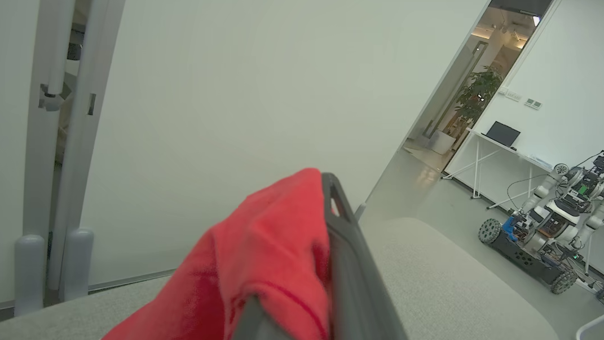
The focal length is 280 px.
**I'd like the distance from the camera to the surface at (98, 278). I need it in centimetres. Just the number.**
52.5

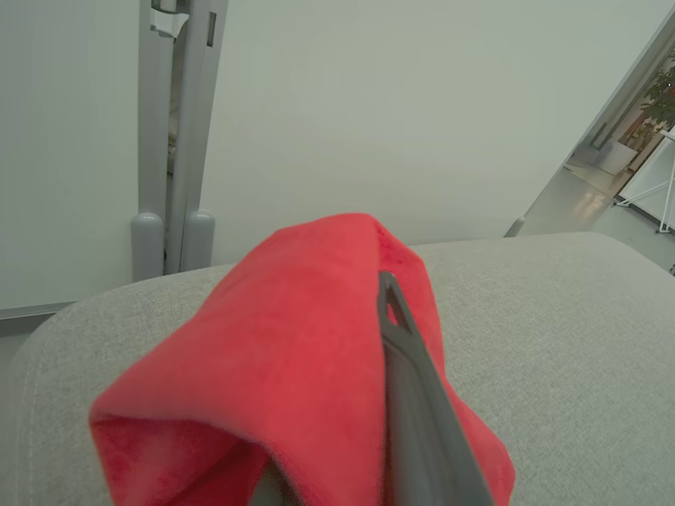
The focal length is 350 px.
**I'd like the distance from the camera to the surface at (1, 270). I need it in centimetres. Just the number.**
41.3

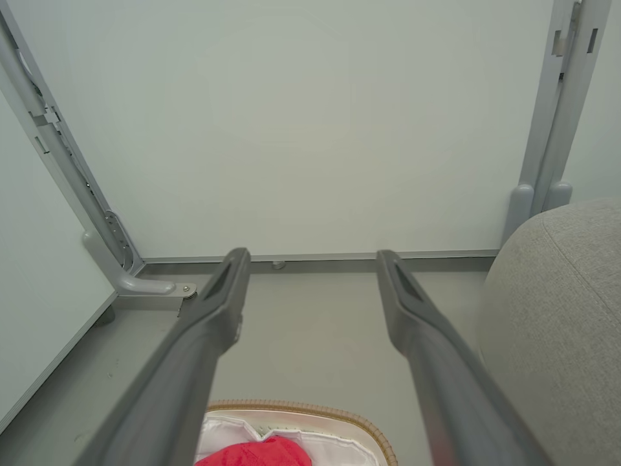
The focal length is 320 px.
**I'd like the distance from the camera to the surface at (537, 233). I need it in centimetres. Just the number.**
35.0

